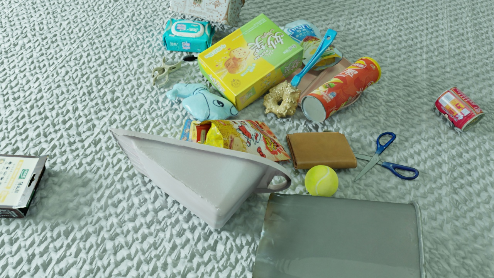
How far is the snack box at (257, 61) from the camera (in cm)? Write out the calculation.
Edges: (213, 86), (286, 33)
Actual size ~ 21.8 cm
Apparent size = sqrt((286 - 213)**2 + (86 - 33)**2) = 90 px
Focal length ~ 350 px
Depth = focal length * actual size / apparent size = 350 * 21.8 / 90 = 84.8 cm
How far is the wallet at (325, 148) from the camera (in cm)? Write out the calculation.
Edges: (289, 151), (351, 150)
Actual size ~ 13.5 cm
Apparent size = sqrt((351 - 289)**2 + (151 - 150)**2) = 62 px
Depth = focal length * actual size / apparent size = 350 * 13.5 / 62 = 76.2 cm
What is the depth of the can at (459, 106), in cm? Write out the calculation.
Edges: (442, 93), (475, 124)
Actual size ~ 10.8 cm
Apparent size = sqrt((475 - 442)**2 + (124 - 93)**2) = 45 px
Depth = focal length * actual size / apparent size = 350 * 10.8 / 45 = 84.0 cm
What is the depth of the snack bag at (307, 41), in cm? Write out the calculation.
Edges: (288, 23), (330, 66)
Actual size ~ 16.2 cm
Apparent size = sqrt((330 - 288)**2 + (66 - 23)**2) = 60 px
Depth = focal length * actual size / apparent size = 350 * 16.2 / 60 = 94.5 cm
